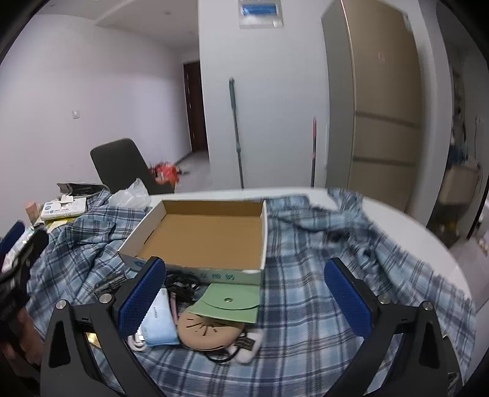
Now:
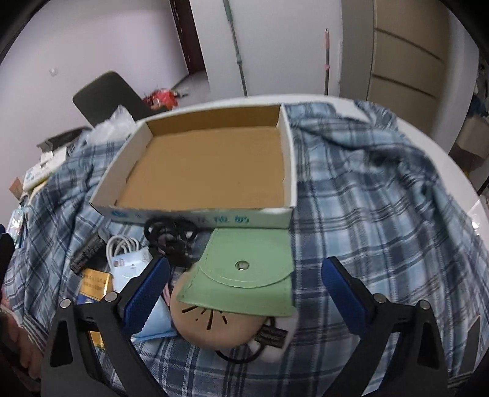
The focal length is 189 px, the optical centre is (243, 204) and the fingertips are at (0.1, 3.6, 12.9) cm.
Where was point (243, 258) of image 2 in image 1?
[229, 297]
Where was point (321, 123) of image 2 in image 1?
[293, 214]
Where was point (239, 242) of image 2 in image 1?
[227, 290]
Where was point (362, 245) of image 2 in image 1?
[313, 294]
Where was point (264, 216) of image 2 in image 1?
[244, 275]
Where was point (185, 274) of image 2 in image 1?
[189, 307]
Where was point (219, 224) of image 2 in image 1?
[215, 280]
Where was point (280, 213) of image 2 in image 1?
[254, 273]
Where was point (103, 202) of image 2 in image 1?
[127, 253]
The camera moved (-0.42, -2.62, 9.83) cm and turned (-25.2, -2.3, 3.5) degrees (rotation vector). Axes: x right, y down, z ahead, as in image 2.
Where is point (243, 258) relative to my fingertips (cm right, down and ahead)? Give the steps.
In image 1: (229, 297)
Lens distortion: too large to triangulate
Depth by eye ≈ 13.6 cm
Right of the camera ≈ 0.0 cm
Down from the camera ≈ 4.1 cm
From the fingertips = (right, down, depth) - fingertips = (0.0, 4.1, 13.6) - (0.1, 3.6, 12.9) = (-0.1, 0.5, 0.7) cm
Is that point where the fingertips would close? maybe
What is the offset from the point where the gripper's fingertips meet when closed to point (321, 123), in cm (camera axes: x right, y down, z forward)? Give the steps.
In image 1: (293, 214)
Lens distortion: too large to triangulate
Depth by eye ≈ 24.5 cm
Right of the camera ≈ 11.7 cm
Down from the camera ≈ -12.0 cm
From the fingertips = (right, down, depth) - fingertips = (11.7, -12.0, 24.5) - (0.1, 3.6, 12.9) = (11.6, -15.6, 11.6) cm
Is that point where the fingertips would close? no
